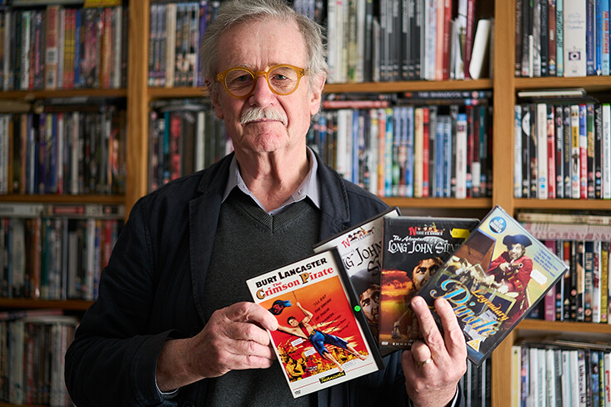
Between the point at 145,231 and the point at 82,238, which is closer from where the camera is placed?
the point at 145,231

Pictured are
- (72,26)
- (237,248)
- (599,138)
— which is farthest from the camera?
(72,26)

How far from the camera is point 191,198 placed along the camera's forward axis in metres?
1.15

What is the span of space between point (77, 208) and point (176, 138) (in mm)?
470

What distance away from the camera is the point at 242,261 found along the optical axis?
107 cm

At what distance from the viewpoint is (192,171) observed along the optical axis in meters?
1.99

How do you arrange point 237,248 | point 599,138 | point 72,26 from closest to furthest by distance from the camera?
point 237,248, point 599,138, point 72,26

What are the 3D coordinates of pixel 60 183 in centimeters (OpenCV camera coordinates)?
(-93, -7, 210)

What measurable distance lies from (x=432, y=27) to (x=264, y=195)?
103cm

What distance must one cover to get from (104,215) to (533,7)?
1.64 metres

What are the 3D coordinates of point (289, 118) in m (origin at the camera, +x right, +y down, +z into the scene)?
(-0.03, -0.17, 1.09)

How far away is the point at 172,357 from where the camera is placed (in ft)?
3.12

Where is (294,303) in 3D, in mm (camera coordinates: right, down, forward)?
(-18, 163, 904)

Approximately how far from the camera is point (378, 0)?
1950mm

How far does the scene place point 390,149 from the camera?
189 cm

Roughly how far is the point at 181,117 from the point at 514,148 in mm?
1151

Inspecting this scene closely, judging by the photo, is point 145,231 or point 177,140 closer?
point 145,231

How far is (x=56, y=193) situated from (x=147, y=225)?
1167 mm

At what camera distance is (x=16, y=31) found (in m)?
2.12

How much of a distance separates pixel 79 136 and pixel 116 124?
0.15m

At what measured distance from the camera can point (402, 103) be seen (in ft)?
6.20

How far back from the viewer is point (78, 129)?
6.85 ft

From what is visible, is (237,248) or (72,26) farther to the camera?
(72,26)
